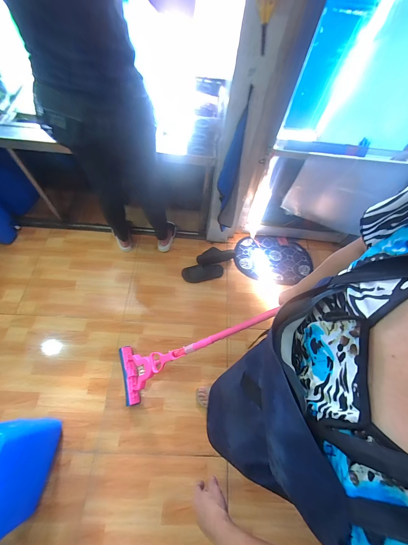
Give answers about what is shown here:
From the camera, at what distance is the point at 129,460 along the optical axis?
1.048m

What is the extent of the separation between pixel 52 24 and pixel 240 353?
146.3cm

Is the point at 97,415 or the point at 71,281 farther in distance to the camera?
the point at 71,281

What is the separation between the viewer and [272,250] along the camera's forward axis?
5.646ft

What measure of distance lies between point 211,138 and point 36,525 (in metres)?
1.834

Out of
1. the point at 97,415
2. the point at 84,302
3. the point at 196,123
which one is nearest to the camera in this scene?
the point at 196,123

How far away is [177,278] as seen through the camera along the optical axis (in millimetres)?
1525

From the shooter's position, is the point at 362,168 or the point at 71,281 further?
the point at 71,281

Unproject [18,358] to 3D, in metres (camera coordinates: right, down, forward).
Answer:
(-1.021, 0.471, 1.242)

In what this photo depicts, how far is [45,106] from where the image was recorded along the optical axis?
68.7cm

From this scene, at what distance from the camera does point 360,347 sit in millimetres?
205

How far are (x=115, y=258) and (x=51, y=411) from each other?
35.88 inches

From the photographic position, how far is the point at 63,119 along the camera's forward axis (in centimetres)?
70.0

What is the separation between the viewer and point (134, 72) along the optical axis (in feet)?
2.325

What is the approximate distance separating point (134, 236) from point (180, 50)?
1.058 metres

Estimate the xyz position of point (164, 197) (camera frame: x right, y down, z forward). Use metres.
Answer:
(-0.263, -0.502, 1.514)

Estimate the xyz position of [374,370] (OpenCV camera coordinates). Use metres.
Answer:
(0.143, 0.082, 0.189)

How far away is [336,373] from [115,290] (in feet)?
4.553

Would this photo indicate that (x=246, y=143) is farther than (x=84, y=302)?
No

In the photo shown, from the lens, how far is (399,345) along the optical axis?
18.1 centimetres

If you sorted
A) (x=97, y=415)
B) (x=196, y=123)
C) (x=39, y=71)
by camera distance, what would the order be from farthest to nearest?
(x=97, y=415)
(x=196, y=123)
(x=39, y=71)

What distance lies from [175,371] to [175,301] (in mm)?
415

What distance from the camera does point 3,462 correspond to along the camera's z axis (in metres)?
0.756
